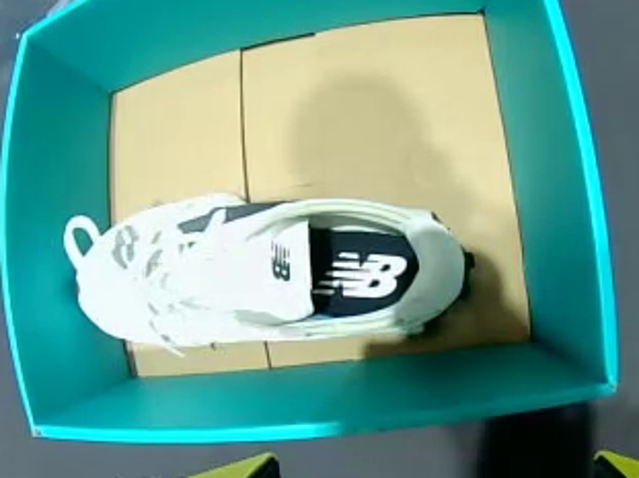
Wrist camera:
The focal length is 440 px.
The depth at the spot at (323, 239) is 28.8 cm.
Measured from the camera, the spot at (237, 17) is 31.9 cm away.
By my estimate, the spot at (259, 62) is 36.2 cm from the camera.
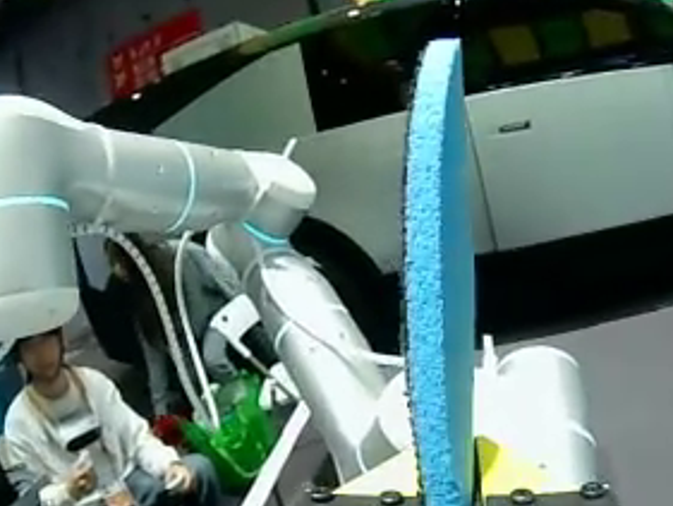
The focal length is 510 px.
The depth at the spot at (475, 53) is 239.8 cm.
Measured from the camera, the spot at (473, 80) is 242.6 cm away.
By my estimate, the spot at (37, 164) is 34.0 cm from the camera.
